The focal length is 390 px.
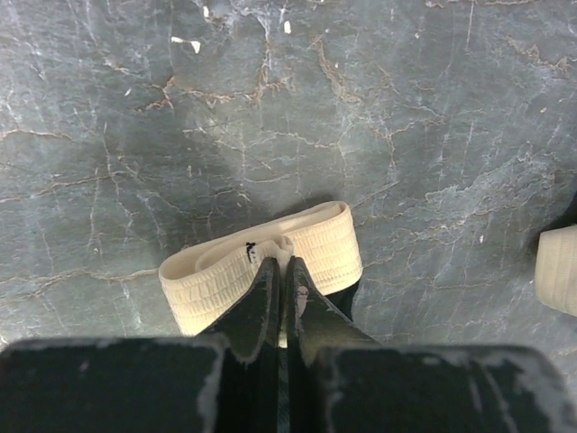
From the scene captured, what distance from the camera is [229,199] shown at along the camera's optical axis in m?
0.150

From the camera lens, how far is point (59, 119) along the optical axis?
0.381ft

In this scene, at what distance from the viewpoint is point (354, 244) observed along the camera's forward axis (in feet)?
0.543

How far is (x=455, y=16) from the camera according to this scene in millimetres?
154

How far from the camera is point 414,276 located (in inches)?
8.48

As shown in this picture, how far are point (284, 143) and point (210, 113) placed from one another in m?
0.031

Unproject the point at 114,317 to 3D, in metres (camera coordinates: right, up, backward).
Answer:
(-0.068, -0.040, -0.153)

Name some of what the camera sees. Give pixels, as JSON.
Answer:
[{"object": "cream waistband", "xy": [261, 262]}]

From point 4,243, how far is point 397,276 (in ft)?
0.572

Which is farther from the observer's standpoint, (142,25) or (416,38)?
(416,38)

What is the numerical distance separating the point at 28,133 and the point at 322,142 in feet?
0.325

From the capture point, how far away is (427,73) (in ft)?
0.527

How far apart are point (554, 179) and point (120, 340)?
0.260 meters

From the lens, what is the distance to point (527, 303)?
0.281 metres

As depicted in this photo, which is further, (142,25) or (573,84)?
(573,84)

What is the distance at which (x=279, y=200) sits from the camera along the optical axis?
6.27 inches

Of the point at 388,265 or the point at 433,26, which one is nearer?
the point at 433,26

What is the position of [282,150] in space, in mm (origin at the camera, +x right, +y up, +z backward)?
(-2, 25, -150)
